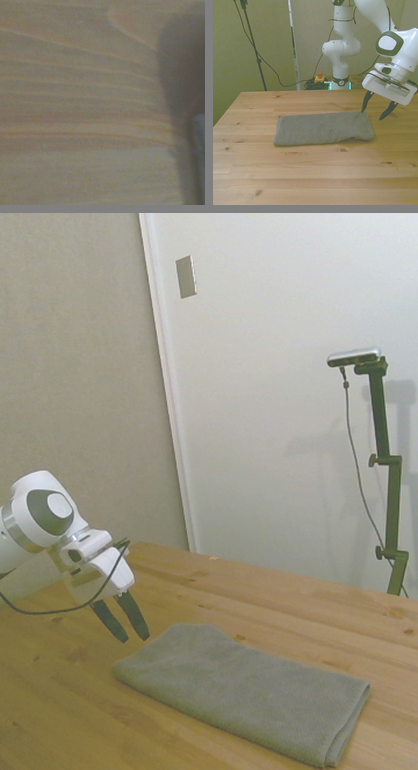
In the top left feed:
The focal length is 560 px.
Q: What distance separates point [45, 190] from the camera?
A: 17.0 cm
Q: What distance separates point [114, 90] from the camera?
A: 18.3 cm
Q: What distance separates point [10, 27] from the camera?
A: 17.6 cm
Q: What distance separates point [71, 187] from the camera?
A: 17.2 cm
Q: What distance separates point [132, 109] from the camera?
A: 18.4 cm
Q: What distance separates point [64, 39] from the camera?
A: 18.1 cm
